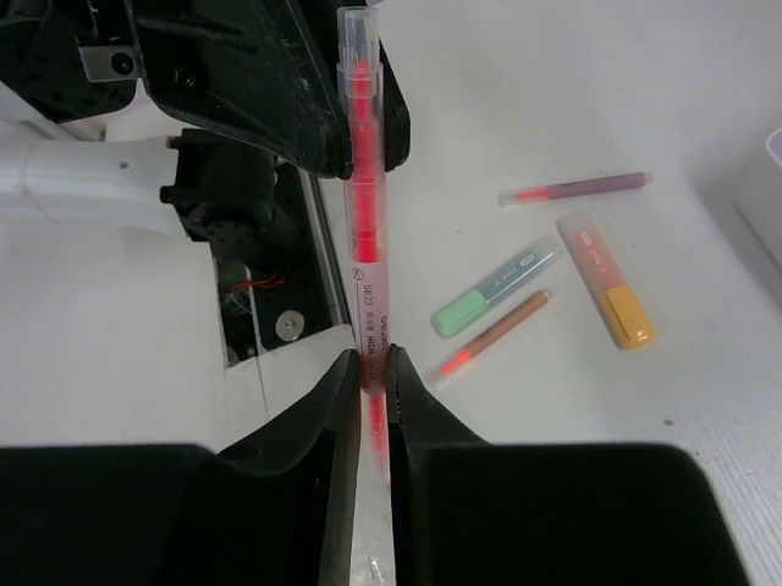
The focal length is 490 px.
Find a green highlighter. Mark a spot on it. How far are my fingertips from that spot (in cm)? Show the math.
Where the fingertips would meet: pixel (376, 358), depth: about 14.9 cm
Green highlighter: pixel (541, 253), depth: about 39.3 cm
Forward = object depth - fingertip depth = 39.3 - 14.9 = 24.4 cm
Right of the fingertips: about 12.6 cm
Down from the fingertips: about -5.4 cm
Total distance = sqrt(forward^2 + right^2 + down^2) = sqrt(24.4^2 + 12.6^2 + (-5.4)^2) = 28.0 cm
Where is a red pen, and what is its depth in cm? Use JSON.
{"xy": [359, 70], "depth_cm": 10.2}
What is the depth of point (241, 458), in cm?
6.9
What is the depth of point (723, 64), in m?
0.402
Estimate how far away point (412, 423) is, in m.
0.087
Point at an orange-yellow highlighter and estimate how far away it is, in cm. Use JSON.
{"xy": [626, 318], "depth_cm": 34.7}
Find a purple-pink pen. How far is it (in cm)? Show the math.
Pixel: (637, 180)
Edges: (498, 199), (650, 178)
Apparent size = sqrt((650 - 498)^2 + (199 - 178)^2) = 153 px
Real size: about 12.2 cm
Depth = focal length * real size / apparent size = 490 * 12.2 / 153 = 39.1 cm
